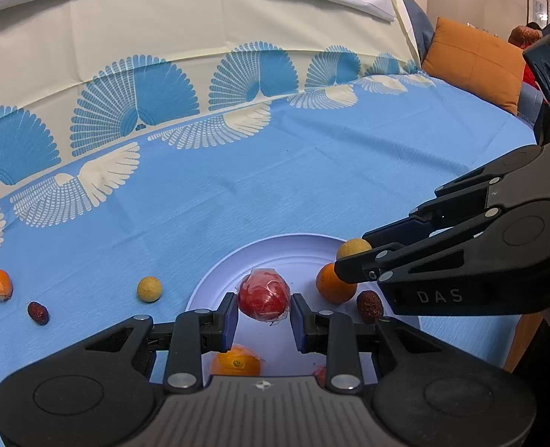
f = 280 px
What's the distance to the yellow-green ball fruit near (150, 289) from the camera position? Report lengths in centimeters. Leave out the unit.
25.2
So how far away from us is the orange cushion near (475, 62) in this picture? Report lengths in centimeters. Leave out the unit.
88.4
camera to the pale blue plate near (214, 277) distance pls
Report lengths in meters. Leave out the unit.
0.251
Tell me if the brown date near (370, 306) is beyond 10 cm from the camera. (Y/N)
Y.
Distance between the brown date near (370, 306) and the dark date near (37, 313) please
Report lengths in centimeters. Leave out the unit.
34.7
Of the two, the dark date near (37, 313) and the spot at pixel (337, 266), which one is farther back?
dark date near (37, 313)
